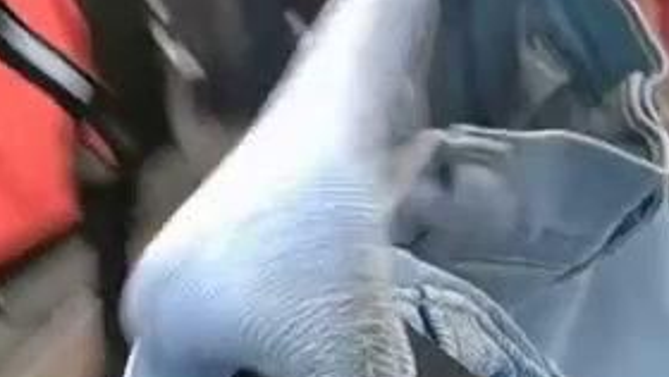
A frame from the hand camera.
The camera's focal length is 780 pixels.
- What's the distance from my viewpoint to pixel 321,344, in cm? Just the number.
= 7.9
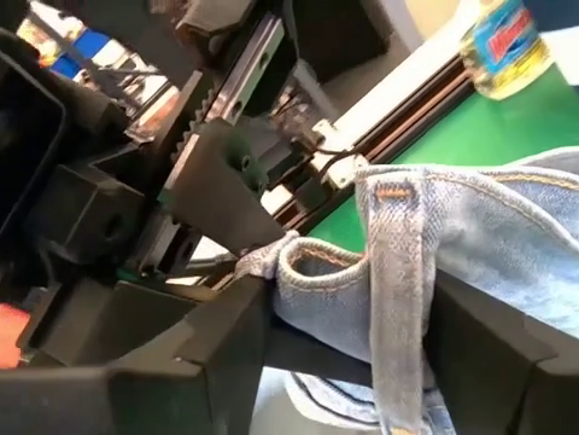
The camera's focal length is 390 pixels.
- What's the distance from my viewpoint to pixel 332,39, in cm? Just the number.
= 210.0
